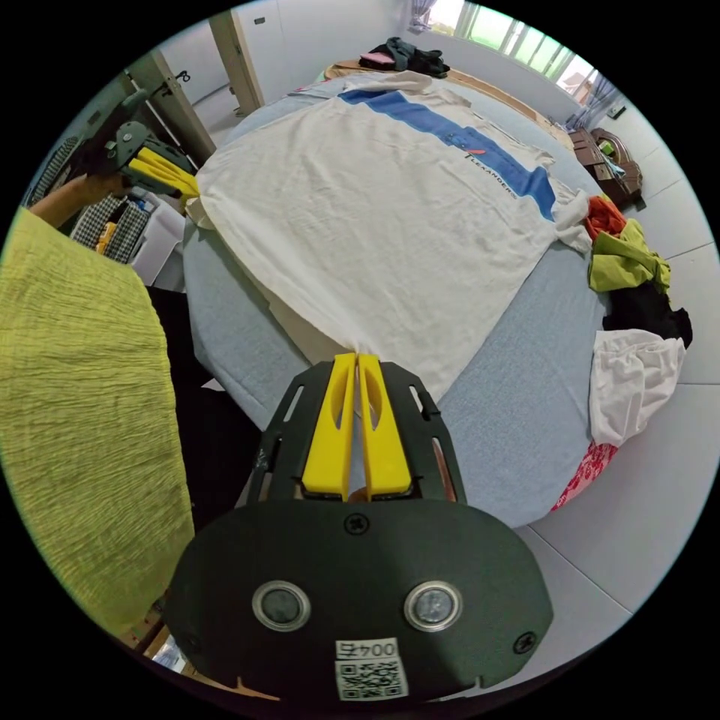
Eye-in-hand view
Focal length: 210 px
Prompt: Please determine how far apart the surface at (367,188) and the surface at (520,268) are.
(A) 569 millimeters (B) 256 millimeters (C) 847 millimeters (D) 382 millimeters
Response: D

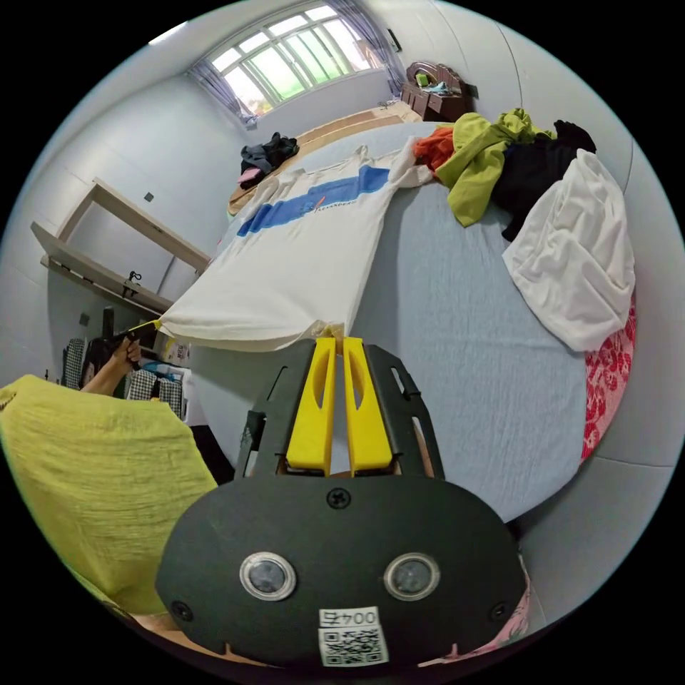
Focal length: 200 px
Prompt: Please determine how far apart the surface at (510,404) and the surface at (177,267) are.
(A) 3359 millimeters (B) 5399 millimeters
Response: B

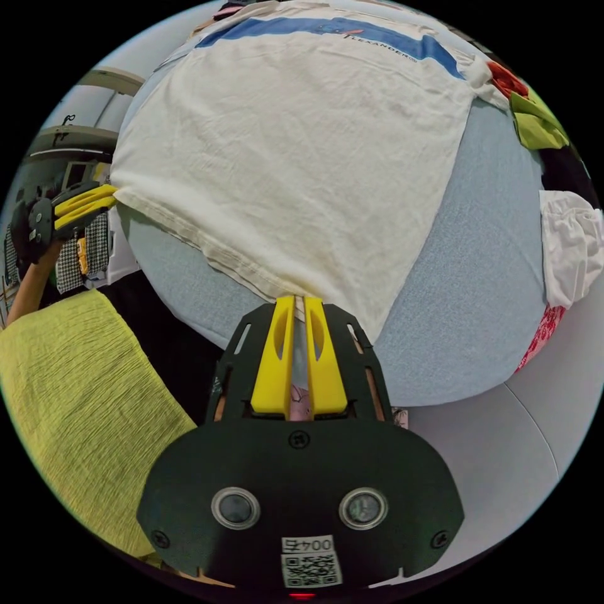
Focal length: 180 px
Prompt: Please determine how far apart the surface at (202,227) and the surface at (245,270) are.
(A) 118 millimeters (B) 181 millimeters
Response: A

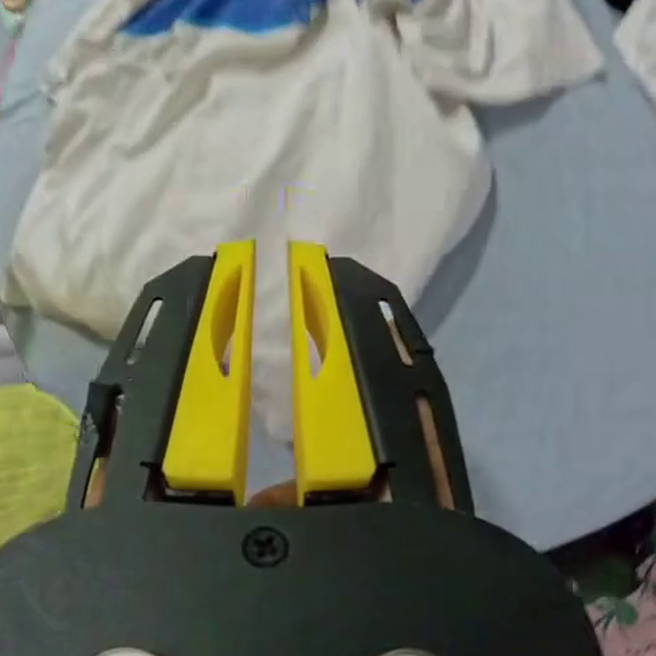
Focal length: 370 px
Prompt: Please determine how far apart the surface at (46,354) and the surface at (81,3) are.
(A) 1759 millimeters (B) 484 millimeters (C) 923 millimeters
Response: C

